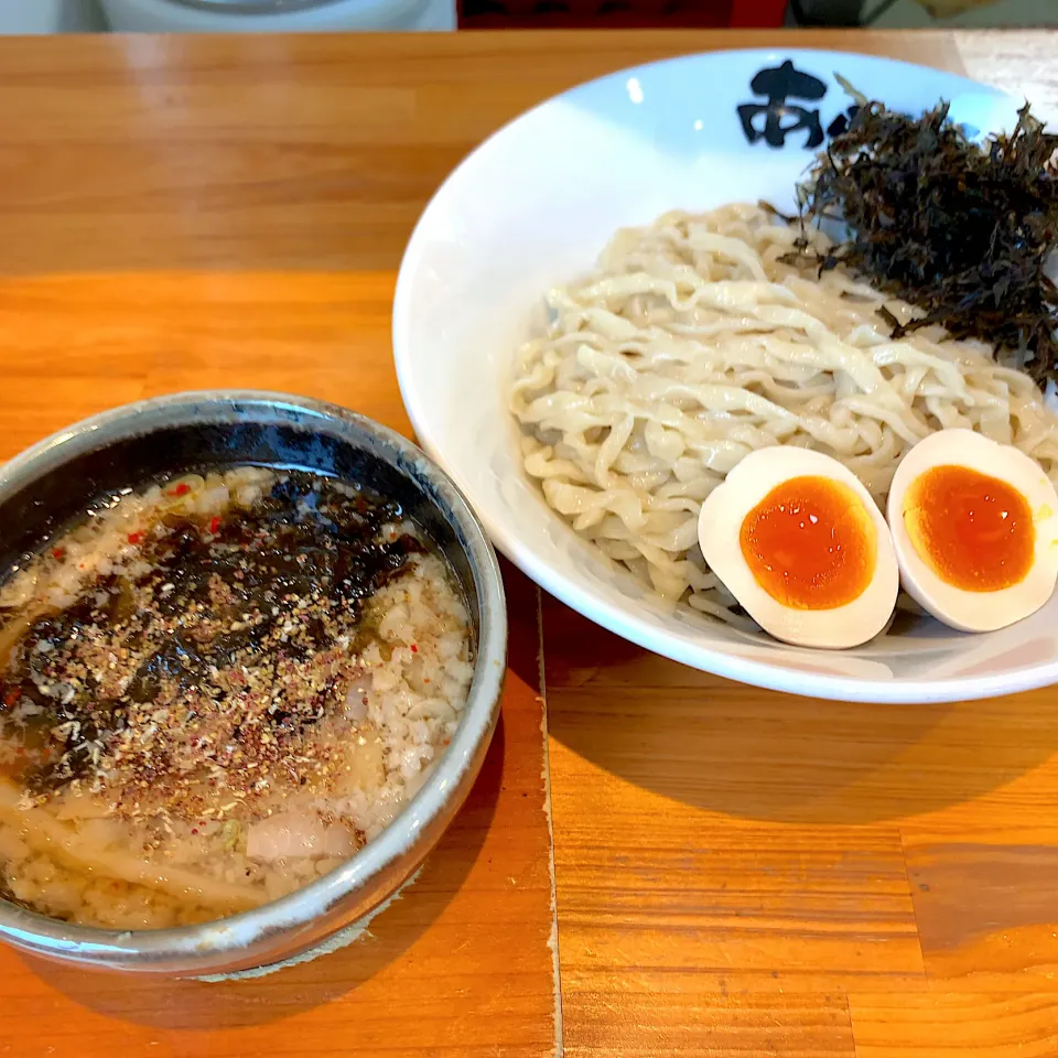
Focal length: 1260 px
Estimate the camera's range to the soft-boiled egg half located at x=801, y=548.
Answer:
about 12.0 inches
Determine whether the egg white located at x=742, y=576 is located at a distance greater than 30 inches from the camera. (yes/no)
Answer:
no
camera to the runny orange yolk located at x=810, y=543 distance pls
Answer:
about 12.1 inches
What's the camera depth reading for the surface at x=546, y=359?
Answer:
about 13.8 inches
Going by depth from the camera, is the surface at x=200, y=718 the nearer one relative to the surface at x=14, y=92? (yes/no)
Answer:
yes
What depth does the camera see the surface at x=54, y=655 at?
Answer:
about 10.8 inches
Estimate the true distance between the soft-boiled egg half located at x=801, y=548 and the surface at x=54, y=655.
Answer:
about 6.8 inches
